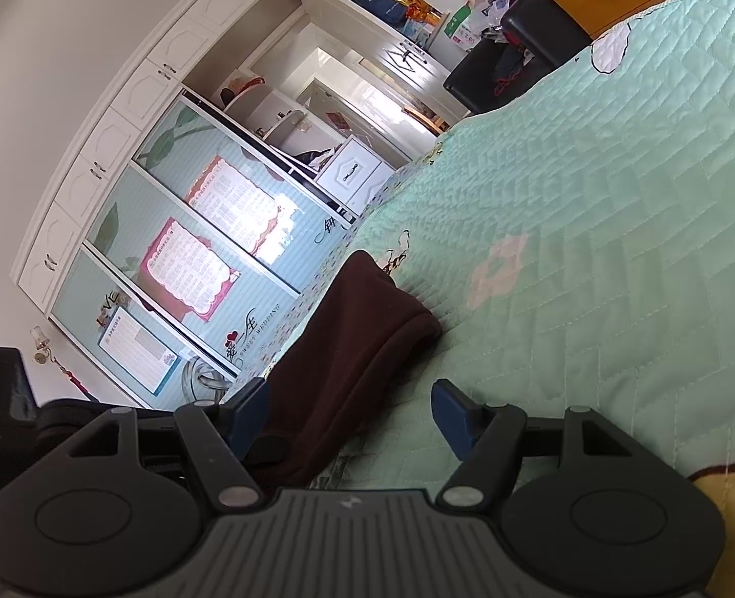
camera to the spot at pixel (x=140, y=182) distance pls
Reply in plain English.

The camera sees the spot at pixel (x=140, y=182) at a depth of 2.13 m.

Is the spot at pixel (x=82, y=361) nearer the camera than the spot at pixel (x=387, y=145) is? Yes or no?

Yes.

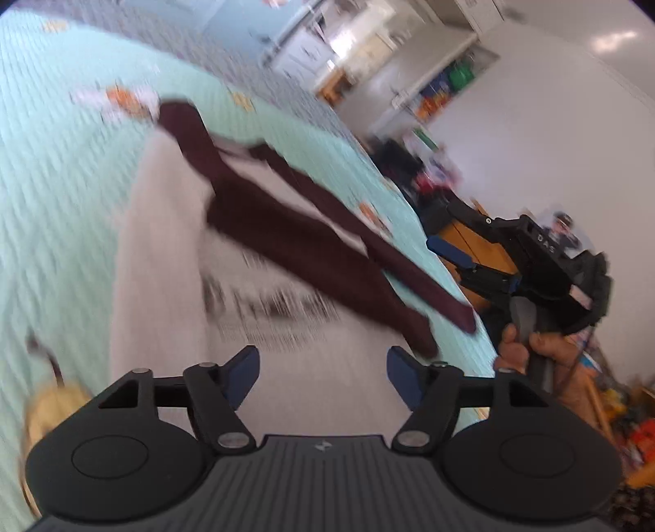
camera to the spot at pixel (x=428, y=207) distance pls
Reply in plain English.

The camera sees the spot at pixel (x=428, y=207) at a depth of 1.45 m.

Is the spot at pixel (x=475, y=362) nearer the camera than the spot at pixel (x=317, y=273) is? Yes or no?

No.

